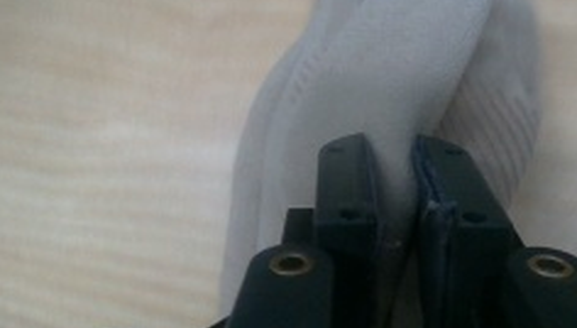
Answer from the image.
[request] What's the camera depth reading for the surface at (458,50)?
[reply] Depth: 117 millimetres.
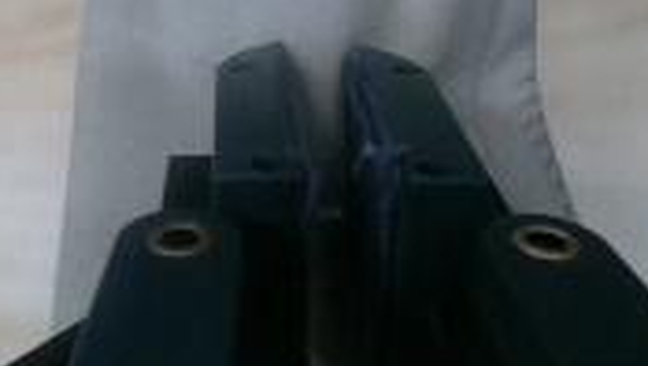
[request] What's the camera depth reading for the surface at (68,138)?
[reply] Depth: 237 millimetres.
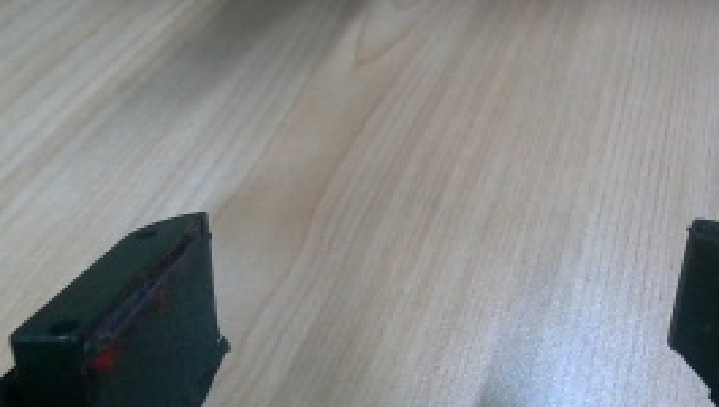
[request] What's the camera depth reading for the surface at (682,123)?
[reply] Depth: 180 millimetres.
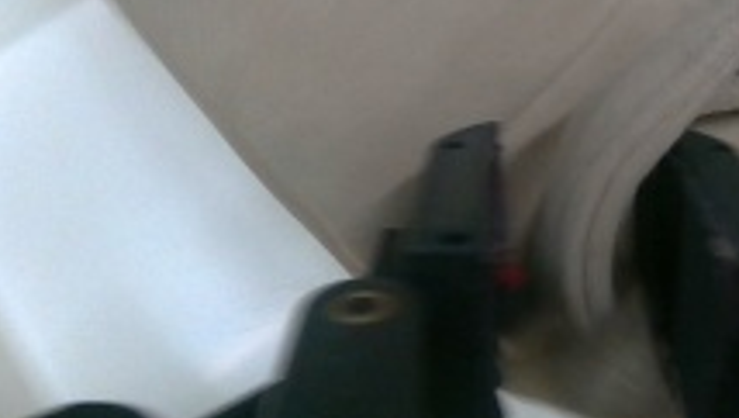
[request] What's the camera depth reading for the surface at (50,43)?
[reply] Depth: 246 millimetres.
